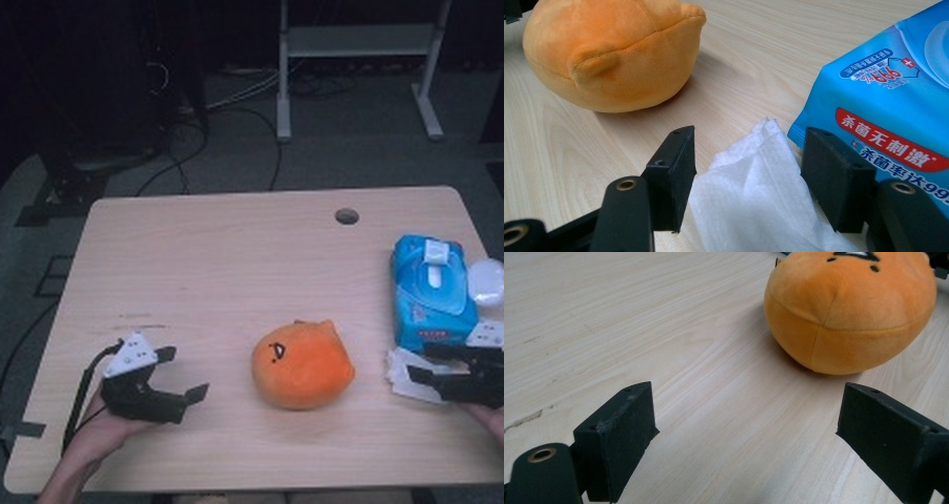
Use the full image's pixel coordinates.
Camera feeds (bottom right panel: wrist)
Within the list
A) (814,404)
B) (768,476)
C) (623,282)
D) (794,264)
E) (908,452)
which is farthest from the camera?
(623,282)

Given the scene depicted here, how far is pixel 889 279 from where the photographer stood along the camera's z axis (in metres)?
0.14

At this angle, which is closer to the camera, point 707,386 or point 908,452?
point 908,452

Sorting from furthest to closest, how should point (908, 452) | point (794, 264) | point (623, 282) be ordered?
point (623, 282), point (794, 264), point (908, 452)

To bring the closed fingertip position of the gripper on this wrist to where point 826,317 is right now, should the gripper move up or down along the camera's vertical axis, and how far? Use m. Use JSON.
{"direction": "up", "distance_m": 0.047}

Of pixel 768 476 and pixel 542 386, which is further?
pixel 542 386

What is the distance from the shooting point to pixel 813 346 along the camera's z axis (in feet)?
0.55

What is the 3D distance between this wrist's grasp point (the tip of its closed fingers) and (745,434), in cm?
6.1

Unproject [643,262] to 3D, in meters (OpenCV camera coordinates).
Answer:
(-0.119, -0.166, 0.323)

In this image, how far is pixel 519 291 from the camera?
0.25 m

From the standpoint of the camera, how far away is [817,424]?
6.92 inches

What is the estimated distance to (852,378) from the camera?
21.2 centimetres

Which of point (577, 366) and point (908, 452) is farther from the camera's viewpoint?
point (577, 366)

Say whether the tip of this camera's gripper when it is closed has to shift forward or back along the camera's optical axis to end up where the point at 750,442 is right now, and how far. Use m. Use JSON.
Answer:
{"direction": "forward", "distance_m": 0.047}

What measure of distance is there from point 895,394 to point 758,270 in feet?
0.81

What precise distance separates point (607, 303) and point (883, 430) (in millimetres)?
272

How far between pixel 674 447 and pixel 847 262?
0.17 metres

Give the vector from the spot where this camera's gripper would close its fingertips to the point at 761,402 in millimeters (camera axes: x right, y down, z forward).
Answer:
(19, 12, 71)

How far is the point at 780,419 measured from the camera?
0.18m

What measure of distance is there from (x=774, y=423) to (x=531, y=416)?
0.567ft

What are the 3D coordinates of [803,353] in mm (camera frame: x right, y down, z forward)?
(60, -20, 178)

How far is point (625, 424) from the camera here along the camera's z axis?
0.238 feet

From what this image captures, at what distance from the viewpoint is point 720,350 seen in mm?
219

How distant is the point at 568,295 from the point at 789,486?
292 mm

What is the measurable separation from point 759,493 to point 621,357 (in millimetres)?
156

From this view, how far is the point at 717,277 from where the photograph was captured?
314 mm

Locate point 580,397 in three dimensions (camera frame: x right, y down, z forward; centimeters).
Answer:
(-11.0, 1.4, 17.0)
